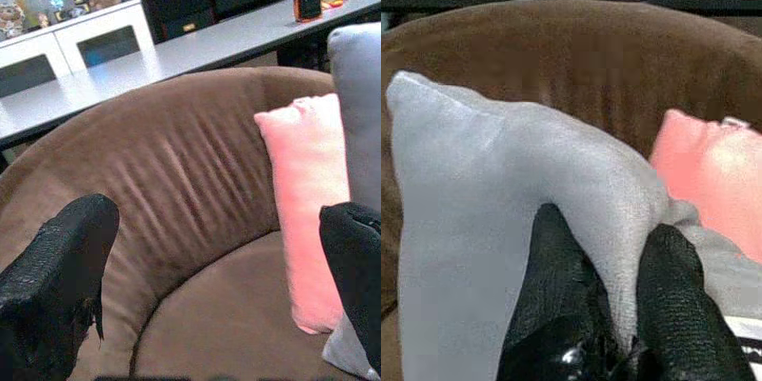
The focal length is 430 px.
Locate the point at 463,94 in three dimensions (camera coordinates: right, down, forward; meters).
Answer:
(-0.038, -0.034, 0.153)

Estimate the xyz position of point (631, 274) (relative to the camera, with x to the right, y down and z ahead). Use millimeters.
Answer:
(9, 13, 65)

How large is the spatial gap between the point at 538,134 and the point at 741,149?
1.198 ft

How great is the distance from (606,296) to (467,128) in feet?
0.288

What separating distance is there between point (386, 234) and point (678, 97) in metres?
0.449

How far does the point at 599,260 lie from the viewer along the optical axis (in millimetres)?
66

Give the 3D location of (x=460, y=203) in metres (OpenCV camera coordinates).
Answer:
(-0.034, 0.004, 0.132)

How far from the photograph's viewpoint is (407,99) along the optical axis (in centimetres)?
14.9

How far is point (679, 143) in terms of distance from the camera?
1.533ft

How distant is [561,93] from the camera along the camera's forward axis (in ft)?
1.994

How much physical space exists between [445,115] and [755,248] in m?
0.321

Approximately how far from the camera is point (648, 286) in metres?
0.063

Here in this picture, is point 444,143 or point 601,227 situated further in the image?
point 444,143

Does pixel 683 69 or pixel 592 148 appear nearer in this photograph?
pixel 592 148

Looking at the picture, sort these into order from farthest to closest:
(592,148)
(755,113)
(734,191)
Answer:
(755,113) > (734,191) > (592,148)

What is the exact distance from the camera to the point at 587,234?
0.070 meters

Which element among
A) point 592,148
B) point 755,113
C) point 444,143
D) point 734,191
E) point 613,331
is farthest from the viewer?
point 755,113

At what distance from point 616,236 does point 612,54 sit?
0.562m

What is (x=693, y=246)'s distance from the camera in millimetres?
71

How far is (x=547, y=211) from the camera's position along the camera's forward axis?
0.081 meters

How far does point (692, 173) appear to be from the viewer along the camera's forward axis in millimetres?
432

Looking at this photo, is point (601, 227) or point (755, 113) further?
point (755, 113)

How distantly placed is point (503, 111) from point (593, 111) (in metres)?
0.481
